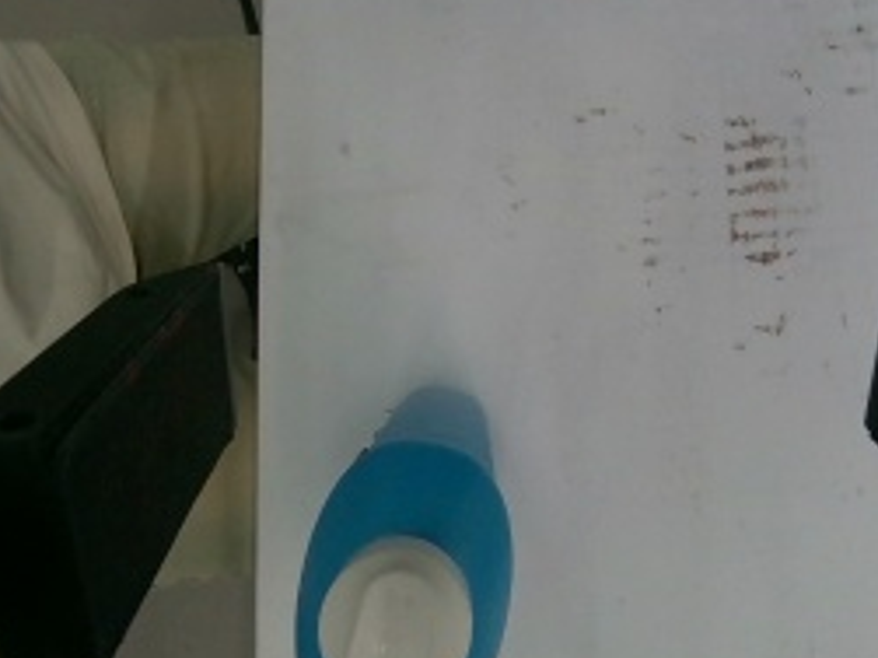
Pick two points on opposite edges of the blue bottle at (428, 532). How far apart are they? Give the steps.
True span ≈ 4.9 cm
Opposite edges: (316, 532), (508, 532)
Span in the image = 508 - 316 = 192 px
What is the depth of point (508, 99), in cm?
38.0
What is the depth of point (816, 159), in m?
0.377
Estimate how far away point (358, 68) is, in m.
0.382
